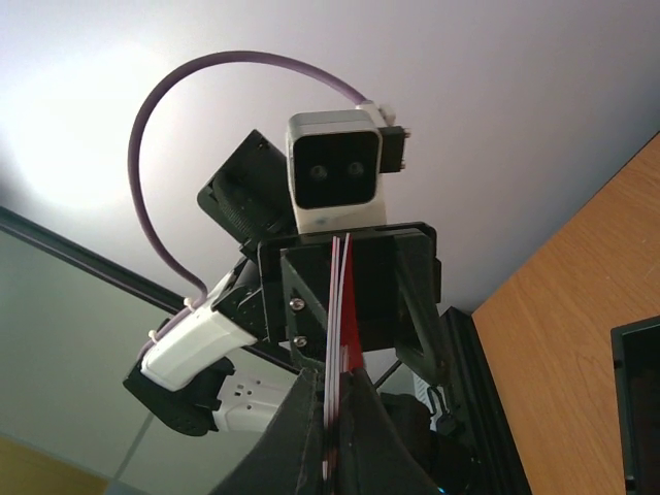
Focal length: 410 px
Give the 3D distance separating the point at (349, 31) and the point at (470, 383). (Unit: inches)
Answer:
20.8 inches
Is the distance from the camera to the point at (459, 316) greater than the distance to the point at (23, 472)?
Answer:
No
So how far away from us is the point at (470, 383) in this picture (inches)?
Answer:
23.2 inches
